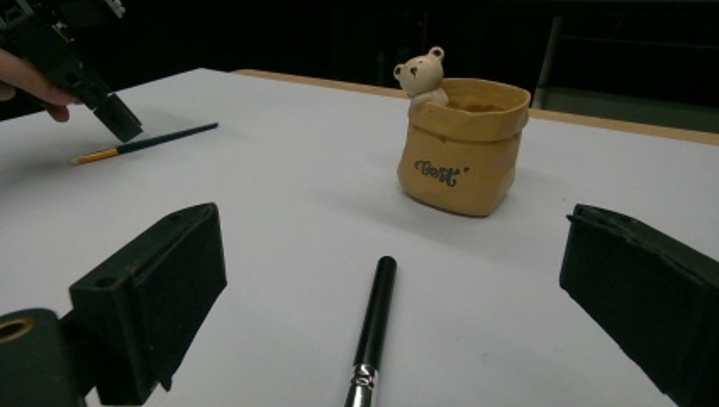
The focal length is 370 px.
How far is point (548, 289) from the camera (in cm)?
19.9
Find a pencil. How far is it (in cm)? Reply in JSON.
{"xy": [109, 153], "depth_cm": 37.1}
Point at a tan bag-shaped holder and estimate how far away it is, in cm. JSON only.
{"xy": [455, 172], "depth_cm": 23.9}
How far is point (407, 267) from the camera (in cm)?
21.9
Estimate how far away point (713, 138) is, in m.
0.39
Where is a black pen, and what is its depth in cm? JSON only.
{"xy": [368, 356], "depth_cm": 15.8}
